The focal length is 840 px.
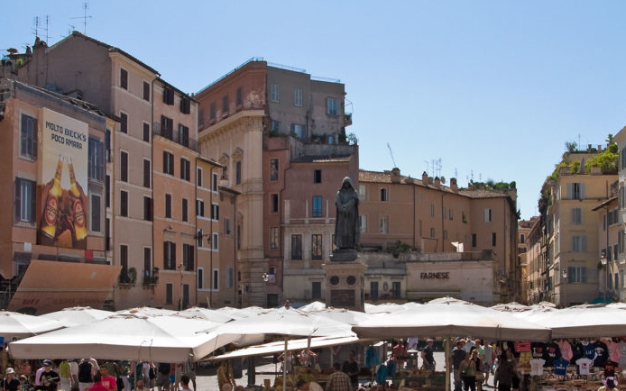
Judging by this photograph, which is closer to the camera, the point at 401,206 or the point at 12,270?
the point at 12,270

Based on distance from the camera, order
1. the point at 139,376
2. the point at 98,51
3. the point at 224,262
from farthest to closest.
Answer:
the point at 224,262 > the point at 98,51 > the point at 139,376

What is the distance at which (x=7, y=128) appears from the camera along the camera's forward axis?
35.7 meters

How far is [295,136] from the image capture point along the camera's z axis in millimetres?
68633

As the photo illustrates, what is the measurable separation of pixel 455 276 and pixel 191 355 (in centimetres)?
5107

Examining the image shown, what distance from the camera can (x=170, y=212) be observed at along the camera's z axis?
5195 cm

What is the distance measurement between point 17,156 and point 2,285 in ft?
17.8

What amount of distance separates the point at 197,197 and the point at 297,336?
41215 millimetres

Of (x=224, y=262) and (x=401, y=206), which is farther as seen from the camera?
(x=401, y=206)

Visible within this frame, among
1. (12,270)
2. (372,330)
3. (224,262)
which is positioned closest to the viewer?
(372,330)

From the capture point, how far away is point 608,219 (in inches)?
2369

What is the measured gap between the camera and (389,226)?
75.4 metres

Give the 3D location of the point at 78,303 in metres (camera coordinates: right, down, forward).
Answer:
(-11.25, 5.21, 40.86)

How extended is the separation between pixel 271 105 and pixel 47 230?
33.2 m

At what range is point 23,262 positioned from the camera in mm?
35964

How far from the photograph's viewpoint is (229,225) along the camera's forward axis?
61.6 m

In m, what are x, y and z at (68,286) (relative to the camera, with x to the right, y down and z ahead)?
(-11.39, 4.24, 39.59)

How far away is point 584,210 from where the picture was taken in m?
66.4

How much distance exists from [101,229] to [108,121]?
6009mm

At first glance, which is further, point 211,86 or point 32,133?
point 211,86

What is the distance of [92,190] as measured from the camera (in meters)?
42.3

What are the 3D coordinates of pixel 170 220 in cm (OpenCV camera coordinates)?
(-866, 153, 5177)

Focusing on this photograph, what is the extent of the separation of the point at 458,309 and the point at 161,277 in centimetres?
3165
